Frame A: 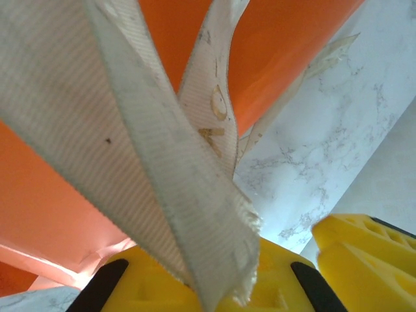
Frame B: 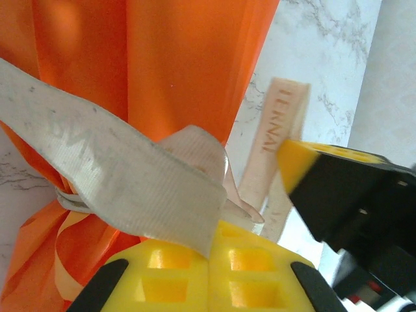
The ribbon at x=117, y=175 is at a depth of 6 cm.
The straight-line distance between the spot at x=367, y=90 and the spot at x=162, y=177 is 61 cm.
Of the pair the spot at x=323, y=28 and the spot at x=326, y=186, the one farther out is the spot at x=323, y=28.
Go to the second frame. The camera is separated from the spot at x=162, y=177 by 7 cm.
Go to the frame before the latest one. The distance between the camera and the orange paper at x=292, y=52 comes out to 15 cm.
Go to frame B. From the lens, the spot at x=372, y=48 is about 53 cm away.
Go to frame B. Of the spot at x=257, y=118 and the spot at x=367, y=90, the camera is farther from the spot at x=367, y=90.
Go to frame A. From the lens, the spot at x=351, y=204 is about 56 cm away.
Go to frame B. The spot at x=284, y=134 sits 18 cm from the camera.
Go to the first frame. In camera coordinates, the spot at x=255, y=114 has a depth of 17 cm.
